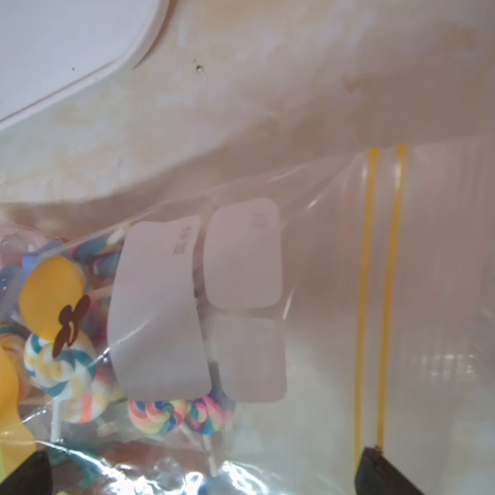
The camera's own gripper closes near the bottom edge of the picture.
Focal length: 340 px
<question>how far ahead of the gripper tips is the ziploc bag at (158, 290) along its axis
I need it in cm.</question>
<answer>2.5 cm</answer>
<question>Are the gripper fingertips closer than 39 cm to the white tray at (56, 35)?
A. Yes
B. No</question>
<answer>A.</answer>
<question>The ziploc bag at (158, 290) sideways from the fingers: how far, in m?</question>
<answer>left 0.013 m</answer>
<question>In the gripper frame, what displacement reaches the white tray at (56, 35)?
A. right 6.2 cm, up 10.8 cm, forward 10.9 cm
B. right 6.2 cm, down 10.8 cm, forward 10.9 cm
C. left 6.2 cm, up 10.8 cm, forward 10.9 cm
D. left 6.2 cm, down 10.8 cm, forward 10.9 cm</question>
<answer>C.</answer>
